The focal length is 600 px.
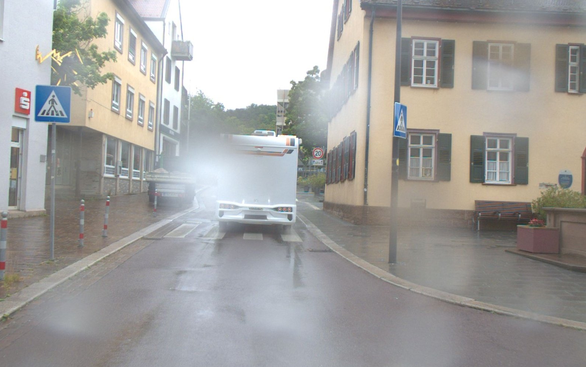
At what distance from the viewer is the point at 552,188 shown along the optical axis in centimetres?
2052

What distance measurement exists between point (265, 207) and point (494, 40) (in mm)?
10367

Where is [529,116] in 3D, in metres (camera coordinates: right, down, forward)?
(8.13, -2.20, 20.72)

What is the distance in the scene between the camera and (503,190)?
2057 cm

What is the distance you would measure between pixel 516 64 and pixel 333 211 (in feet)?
34.1

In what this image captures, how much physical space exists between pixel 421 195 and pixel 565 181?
16.3ft

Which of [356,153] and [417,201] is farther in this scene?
[356,153]

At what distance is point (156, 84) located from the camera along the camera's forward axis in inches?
1712

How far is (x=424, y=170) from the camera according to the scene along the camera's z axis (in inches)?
812

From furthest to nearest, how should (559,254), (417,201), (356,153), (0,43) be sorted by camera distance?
1. (356,153)
2. (417,201)
3. (0,43)
4. (559,254)

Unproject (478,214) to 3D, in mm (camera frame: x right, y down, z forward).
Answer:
(6271, 1014, 20372)

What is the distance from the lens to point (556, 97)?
20.8 meters

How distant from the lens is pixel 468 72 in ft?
67.8

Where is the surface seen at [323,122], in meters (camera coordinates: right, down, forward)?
(1.83, -3.49, 36.20)

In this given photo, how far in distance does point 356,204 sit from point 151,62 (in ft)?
84.4

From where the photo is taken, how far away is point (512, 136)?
20774 millimetres

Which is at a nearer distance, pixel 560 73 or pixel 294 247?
pixel 294 247

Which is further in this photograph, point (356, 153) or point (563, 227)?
point (356, 153)

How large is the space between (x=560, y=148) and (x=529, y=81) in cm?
244

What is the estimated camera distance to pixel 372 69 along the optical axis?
2042 centimetres

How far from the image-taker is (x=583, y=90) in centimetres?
2076

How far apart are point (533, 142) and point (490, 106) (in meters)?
1.89

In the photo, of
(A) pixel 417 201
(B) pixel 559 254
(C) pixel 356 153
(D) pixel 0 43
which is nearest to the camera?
(B) pixel 559 254
